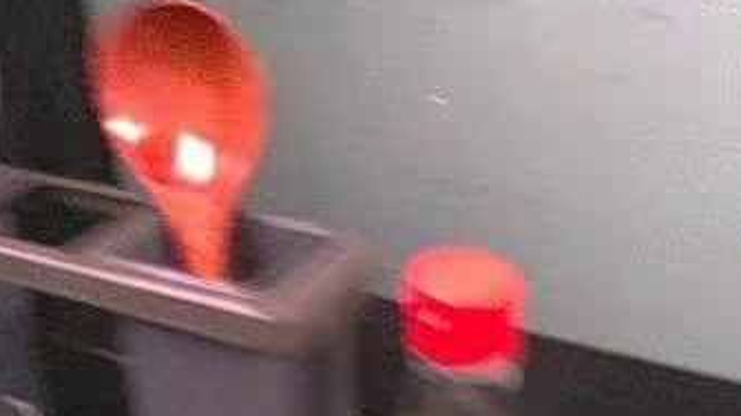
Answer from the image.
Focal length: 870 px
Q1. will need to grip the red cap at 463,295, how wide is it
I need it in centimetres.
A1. 3.3

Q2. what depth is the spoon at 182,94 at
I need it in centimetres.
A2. 29.0

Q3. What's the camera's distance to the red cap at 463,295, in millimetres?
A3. 236

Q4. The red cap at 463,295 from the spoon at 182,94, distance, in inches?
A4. 4.7

